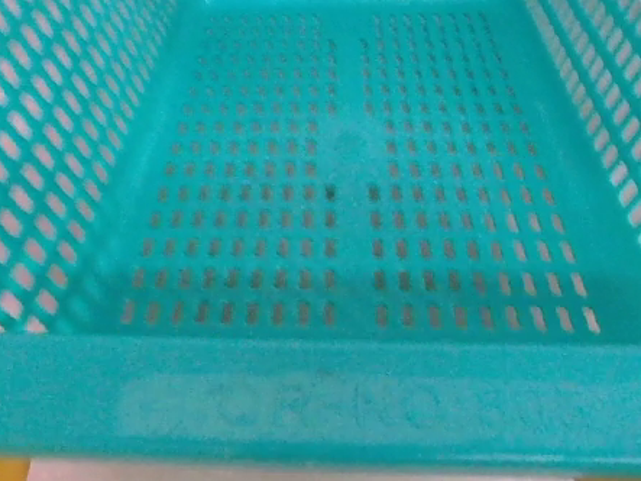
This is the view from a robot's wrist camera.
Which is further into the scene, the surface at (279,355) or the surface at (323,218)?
the surface at (323,218)
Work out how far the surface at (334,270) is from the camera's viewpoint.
roughly 215 mm
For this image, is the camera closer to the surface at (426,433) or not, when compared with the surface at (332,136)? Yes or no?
yes
